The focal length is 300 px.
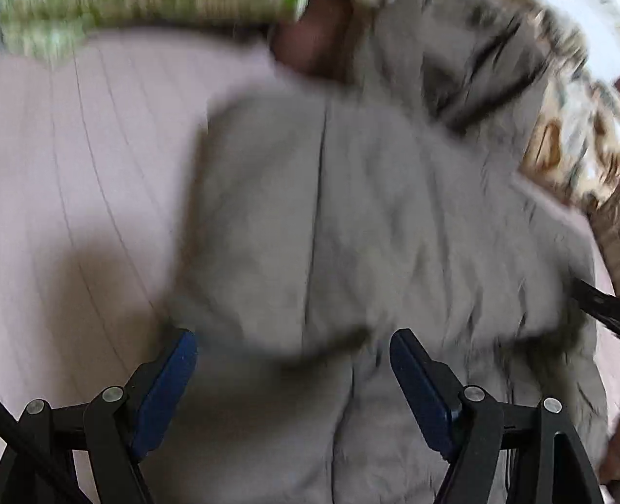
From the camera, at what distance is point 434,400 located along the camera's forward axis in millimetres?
72

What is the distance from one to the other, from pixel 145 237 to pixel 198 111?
149 mm

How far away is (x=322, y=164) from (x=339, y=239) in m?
0.05

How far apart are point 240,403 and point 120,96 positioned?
0.30 meters

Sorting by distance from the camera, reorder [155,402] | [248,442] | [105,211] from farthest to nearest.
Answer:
[105,211], [248,442], [155,402]

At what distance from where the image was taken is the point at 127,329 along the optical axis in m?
0.15

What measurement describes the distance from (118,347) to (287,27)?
1.363 feet

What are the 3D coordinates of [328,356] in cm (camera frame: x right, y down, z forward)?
(0.9, 5.0, 13.9)

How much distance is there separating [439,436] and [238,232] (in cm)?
12.0

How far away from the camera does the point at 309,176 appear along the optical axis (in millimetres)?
162

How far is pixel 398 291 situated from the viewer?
0.15m

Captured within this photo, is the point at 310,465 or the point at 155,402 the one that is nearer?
the point at 155,402

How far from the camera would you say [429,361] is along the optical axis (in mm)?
87

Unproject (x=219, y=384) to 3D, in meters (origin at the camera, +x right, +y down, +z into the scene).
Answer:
(-0.042, 0.062, 0.126)

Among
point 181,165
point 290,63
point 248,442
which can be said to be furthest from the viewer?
point 290,63

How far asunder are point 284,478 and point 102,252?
170 mm

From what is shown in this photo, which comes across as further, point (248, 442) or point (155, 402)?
point (248, 442)

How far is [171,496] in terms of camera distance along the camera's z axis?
0.09 meters

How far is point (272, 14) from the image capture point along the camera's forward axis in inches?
9.91

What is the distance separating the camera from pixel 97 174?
187 millimetres

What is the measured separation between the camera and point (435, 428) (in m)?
0.07

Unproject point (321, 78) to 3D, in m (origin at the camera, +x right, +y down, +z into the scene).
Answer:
(0.018, -0.239, 0.365)

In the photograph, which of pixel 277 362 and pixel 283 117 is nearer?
pixel 277 362
